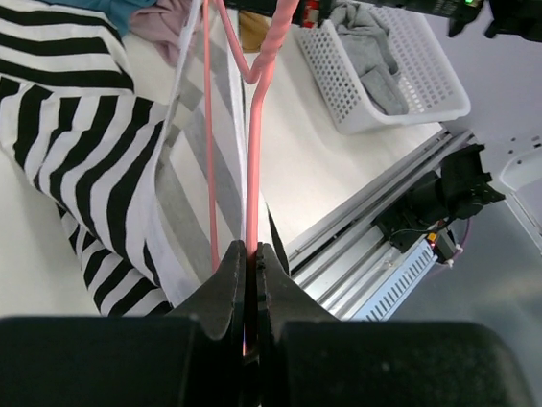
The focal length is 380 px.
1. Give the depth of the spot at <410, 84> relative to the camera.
0.741 m.
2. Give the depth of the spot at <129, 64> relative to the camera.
0.484 m.
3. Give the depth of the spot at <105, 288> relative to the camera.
0.329 m.
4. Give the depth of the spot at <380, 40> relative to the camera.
0.618 m.
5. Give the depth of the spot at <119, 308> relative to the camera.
0.319 m.
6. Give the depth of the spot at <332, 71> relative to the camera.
0.582 m.
